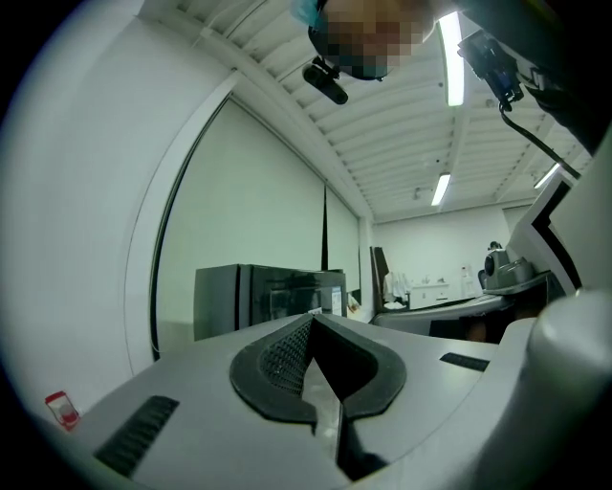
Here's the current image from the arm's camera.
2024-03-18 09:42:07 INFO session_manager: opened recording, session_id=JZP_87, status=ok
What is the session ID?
JZP_87
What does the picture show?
A fisheye view of a white room with a grey surface holding a dark, pointed fixture, a dark box-like object behind it, and a person with a blurred face leaning in at the top.
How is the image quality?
Slightly soft, with strong fisheye distortion
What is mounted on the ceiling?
Long, bright light fixtures
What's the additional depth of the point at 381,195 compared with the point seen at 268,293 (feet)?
9.8
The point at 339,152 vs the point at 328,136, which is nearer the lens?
point at 328,136
